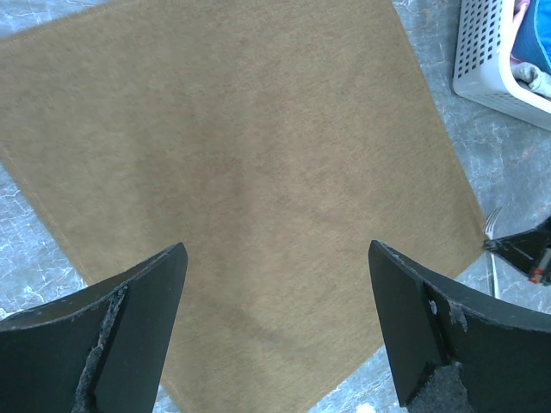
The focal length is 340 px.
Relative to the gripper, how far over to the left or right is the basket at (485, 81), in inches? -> Right 10 inches.
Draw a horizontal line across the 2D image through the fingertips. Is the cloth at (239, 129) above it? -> Yes.
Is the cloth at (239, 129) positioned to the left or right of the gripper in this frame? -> Left.
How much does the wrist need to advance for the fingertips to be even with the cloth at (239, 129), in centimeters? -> Approx. 22 centimeters.
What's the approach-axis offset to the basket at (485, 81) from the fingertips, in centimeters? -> Approx. 30 centimeters.
